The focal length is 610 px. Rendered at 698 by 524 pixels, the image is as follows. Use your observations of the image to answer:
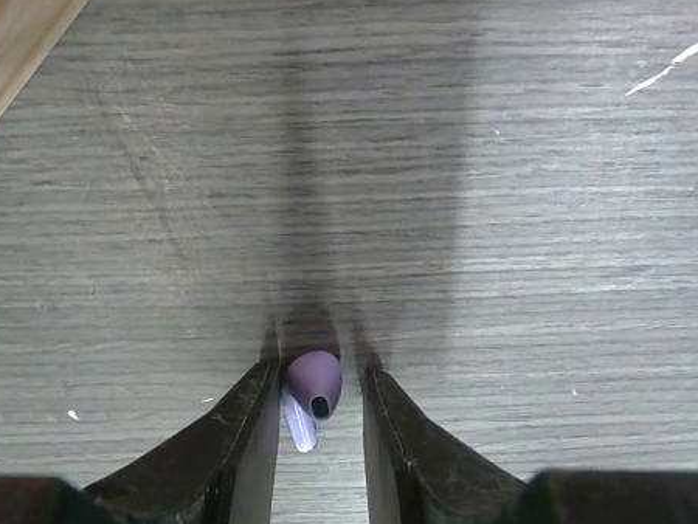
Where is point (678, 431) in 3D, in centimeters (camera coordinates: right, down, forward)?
(8.6, 4.4, 15.8)

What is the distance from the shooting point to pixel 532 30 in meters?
0.11

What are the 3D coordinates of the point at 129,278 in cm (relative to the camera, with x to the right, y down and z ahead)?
(-4.9, 0.4, 13.4)

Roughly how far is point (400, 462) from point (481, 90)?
7.0 centimetres

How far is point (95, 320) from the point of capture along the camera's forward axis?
0.14 metres

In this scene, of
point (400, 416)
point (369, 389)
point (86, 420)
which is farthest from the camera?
point (86, 420)

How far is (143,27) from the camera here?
0.11 metres

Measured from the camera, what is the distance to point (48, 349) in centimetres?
14.3

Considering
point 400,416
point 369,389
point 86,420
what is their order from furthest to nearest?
point 86,420 → point 369,389 → point 400,416

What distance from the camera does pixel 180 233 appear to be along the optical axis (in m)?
0.13

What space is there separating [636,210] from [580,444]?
0.07 metres

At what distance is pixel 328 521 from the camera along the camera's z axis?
174 mm

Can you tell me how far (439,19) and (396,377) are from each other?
3.17 inches

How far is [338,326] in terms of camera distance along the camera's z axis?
14.1 cm

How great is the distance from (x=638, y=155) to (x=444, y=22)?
0.05 metres

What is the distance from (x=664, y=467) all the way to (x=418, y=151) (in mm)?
115

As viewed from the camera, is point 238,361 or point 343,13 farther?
point 238,361

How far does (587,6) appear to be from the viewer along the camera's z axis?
0.11 metres

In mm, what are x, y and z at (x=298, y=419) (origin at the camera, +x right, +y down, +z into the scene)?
(-13, 39, 148)

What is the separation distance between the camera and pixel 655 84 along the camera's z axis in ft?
0.38

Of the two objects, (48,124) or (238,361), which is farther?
(238,361)

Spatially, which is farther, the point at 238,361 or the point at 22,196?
the point at 238,361

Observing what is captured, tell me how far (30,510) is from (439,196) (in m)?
0.10
